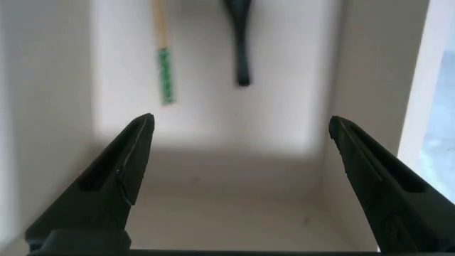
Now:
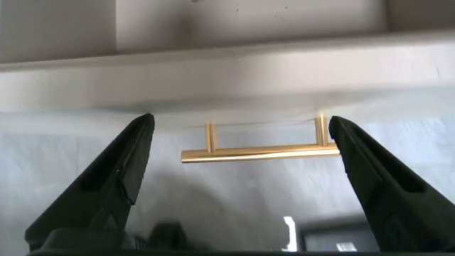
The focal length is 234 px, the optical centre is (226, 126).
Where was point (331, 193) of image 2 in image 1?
[265, 152]
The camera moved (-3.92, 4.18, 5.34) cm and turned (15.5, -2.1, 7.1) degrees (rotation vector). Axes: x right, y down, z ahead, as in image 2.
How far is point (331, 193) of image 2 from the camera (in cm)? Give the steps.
Match in image 1: (265, 152)
Lens distortion: small
Without the rotation = (265, 152) rotated by (-15.5, 2.1, -7.1) degrees = (284, 214)
Disparity in x = 284 − 331 = -47 px
Pixels from centre = 284 − 226 = 58 px
Depth = (focal length × move right − pixels from centre × move ahead) / disparity = (234 × (-3.92) − 58 × 5.34) / (-47) = (-917.28 − 309.72) / (-47) = -1227 / (-47) = 26.1 cm
